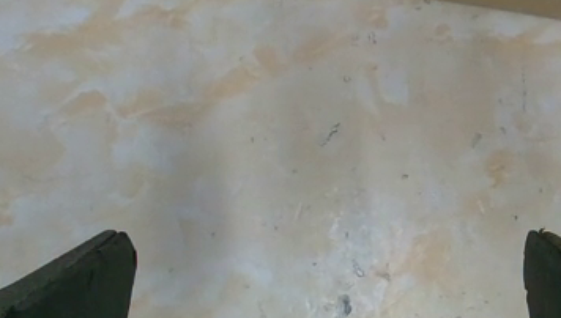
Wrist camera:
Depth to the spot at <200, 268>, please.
23.6 centimetres
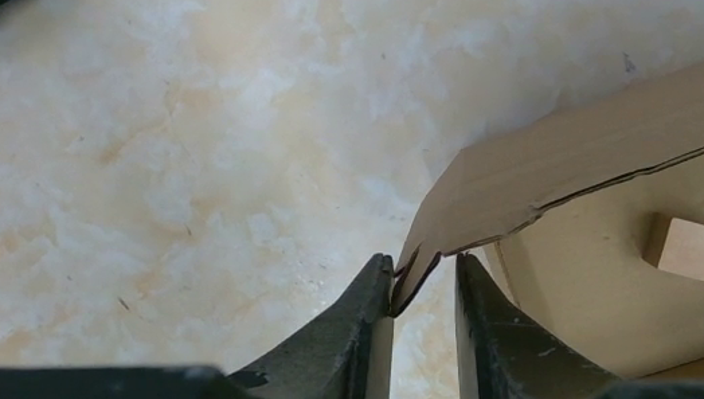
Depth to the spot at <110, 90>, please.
32.3 centimetres
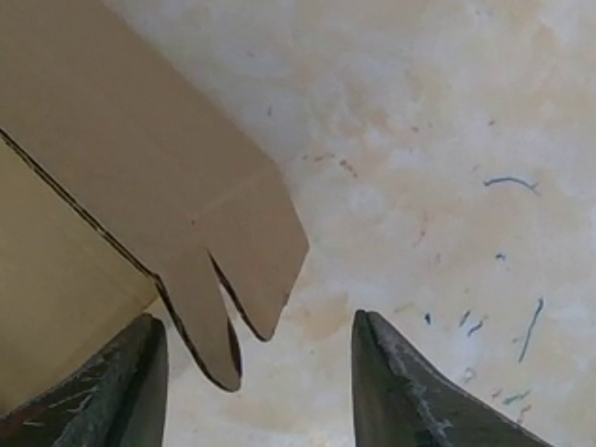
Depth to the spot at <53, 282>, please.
28.7 centimetres
